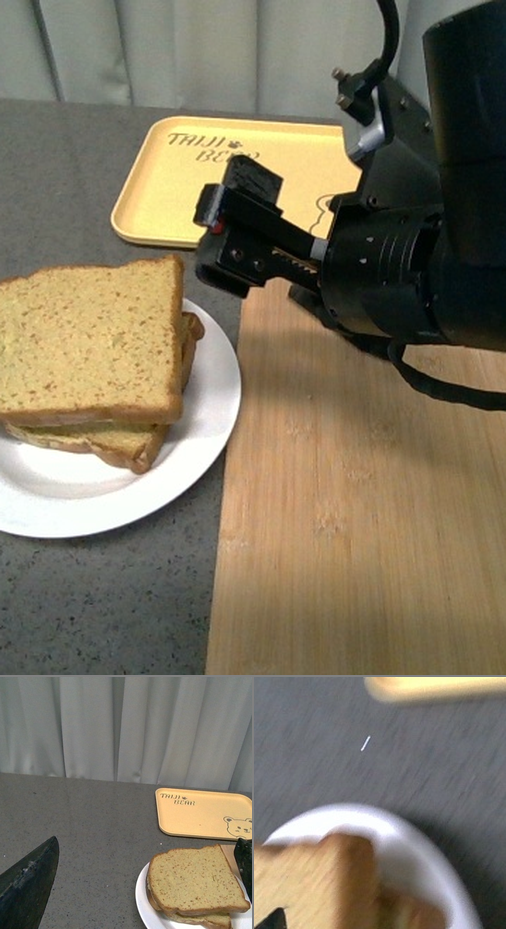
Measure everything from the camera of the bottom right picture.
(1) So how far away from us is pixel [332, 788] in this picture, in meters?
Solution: 0.292 m, roughly.
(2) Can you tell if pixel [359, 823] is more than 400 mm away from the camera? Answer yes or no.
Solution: no
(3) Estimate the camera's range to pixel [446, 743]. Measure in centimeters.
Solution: I'd estimate 24.0 cm.
